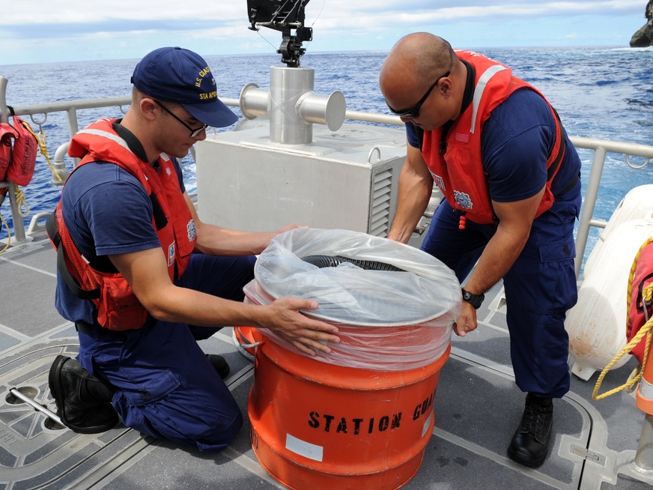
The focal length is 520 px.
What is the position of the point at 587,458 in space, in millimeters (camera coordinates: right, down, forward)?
(1040, 848, 2066)

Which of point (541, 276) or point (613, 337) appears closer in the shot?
point (541, 276)

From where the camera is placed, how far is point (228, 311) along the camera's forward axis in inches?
65.6

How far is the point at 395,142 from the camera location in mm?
3451

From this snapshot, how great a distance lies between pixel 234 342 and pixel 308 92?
58.3 inches

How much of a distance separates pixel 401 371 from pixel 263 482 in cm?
69

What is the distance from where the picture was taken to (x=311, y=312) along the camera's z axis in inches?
60.3

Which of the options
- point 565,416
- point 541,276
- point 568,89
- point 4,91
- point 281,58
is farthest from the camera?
point 568,89

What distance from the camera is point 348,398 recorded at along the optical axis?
163 cm

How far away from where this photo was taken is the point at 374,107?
73.3ft

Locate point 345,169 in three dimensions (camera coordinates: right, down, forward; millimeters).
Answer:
(106, -414, 2871)

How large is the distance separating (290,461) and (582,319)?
161 cm

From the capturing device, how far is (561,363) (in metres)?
2.06

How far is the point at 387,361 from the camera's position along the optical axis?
1.59m

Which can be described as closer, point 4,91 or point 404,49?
point 404,49

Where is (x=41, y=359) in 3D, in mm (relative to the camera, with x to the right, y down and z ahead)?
(-1363, 546, 2515)

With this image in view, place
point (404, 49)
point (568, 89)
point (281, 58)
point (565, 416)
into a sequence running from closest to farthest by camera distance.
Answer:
point (404, 49), point (565, 416), point (281, 58), point (568, 89)

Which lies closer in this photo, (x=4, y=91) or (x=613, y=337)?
(x=613, y=337)

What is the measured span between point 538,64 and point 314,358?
155ft

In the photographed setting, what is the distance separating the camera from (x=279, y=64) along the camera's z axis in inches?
123

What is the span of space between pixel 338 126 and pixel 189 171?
20.9 feet

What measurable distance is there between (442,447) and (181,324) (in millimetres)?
1153

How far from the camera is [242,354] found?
8.74 feet
